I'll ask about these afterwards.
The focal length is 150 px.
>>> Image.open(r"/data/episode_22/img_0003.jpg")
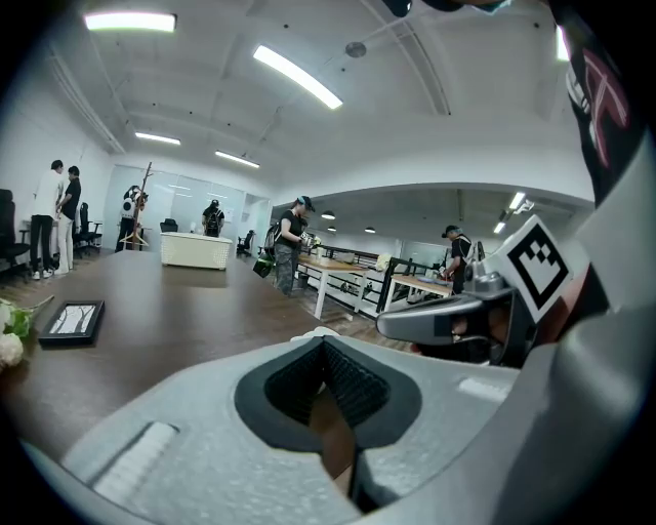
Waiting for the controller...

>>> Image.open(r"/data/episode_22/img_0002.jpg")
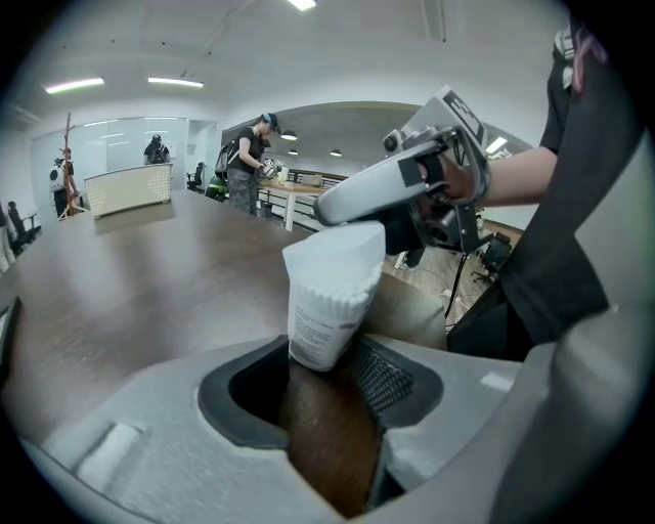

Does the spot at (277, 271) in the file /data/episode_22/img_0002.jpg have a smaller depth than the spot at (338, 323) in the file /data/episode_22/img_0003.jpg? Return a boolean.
True
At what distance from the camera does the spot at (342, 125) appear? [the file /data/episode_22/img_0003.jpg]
2.71 meters
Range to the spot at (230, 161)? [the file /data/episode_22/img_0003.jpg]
3.89 meters
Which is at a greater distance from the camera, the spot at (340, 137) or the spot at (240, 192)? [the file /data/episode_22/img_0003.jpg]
The spot at (240, 192)
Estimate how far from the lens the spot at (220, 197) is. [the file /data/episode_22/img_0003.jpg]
3.99 meters
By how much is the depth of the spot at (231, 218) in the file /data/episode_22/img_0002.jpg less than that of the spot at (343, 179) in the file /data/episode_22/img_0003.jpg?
2.58 meters
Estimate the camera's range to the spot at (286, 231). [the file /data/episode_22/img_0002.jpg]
0.32 meters
